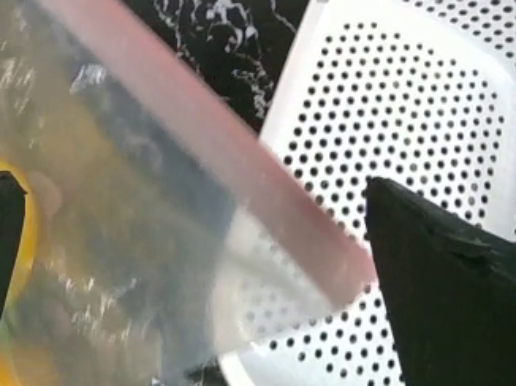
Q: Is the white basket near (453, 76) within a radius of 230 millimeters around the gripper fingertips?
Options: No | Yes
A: No
